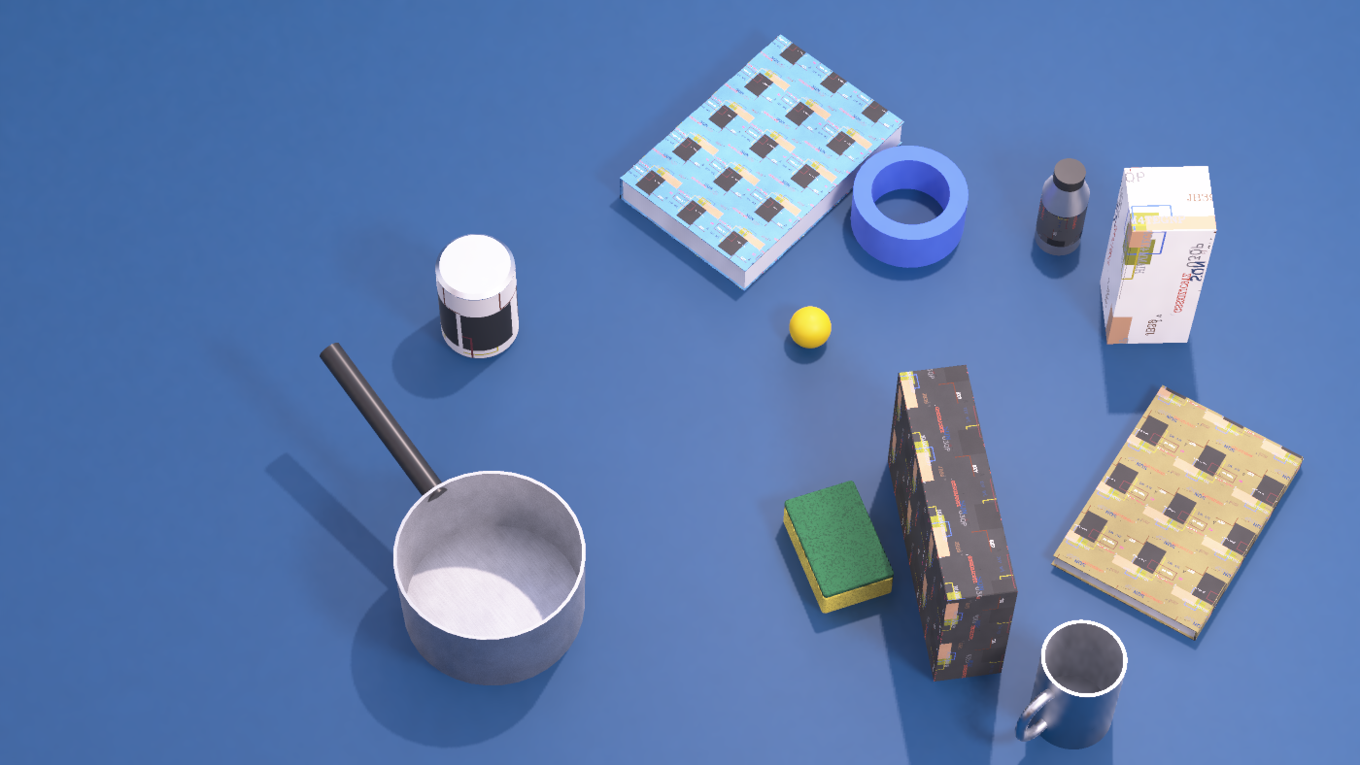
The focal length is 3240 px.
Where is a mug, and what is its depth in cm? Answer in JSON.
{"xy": [1074, 686], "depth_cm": 289.3}
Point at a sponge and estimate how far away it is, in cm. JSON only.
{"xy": [837, 547], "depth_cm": 292.9}
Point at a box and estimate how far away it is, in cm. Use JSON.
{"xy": [1157, 254], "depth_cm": 295.9}
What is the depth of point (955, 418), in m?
2.861
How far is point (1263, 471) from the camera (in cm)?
299.6
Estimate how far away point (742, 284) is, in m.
3.115
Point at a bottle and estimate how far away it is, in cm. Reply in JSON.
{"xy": [1063, 209], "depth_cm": 307.6}
